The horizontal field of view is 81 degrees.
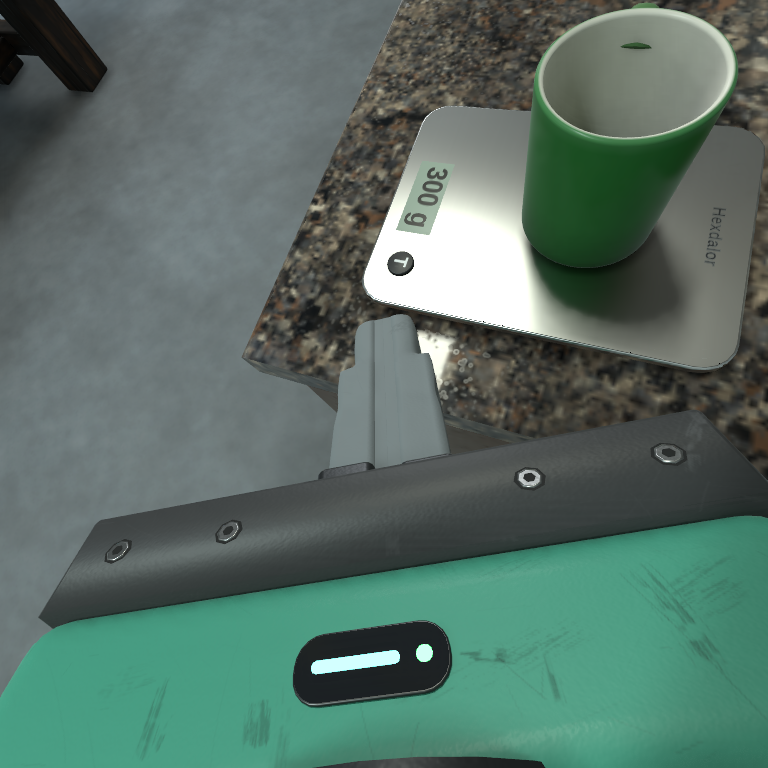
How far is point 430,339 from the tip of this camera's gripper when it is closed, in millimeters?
135

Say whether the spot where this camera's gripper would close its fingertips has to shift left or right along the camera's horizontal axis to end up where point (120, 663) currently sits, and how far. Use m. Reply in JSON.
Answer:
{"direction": "left", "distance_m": 0.037}

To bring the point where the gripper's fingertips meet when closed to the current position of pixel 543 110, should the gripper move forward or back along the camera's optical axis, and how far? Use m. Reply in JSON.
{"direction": "forward", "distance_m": 0.033}

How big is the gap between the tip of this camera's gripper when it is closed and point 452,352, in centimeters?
13.2

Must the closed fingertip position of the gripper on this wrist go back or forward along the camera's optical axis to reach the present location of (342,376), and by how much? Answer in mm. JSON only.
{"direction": "back", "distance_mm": 32}

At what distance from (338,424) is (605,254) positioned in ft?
0.69

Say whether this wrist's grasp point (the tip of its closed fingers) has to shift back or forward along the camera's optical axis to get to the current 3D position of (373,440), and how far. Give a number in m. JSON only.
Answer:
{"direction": "back", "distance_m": 0.058}

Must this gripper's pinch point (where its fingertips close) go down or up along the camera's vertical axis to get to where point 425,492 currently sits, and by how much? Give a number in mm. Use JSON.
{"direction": "down", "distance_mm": 33}

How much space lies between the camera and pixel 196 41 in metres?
1.98

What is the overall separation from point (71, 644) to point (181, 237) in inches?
70.20

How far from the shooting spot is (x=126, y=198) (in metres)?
1.74

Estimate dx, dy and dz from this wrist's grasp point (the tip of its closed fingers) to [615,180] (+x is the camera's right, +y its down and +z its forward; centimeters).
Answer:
(10.1, -7.5, 3.7)

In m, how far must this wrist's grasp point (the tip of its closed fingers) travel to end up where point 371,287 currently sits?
0.14

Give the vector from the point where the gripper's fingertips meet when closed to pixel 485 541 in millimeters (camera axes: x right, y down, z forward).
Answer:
(12, 38, -101)

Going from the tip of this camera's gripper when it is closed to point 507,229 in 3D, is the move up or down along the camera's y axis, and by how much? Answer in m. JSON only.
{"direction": "up", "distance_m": 0.084}

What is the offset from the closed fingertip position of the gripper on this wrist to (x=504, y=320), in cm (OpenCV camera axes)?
(7.0, -2.3, 10.6)

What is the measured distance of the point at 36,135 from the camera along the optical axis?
198.7cm

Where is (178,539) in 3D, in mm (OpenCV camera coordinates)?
(-35, 27, 78)

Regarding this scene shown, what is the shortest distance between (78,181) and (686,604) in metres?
2.34

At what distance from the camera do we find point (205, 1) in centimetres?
207.2
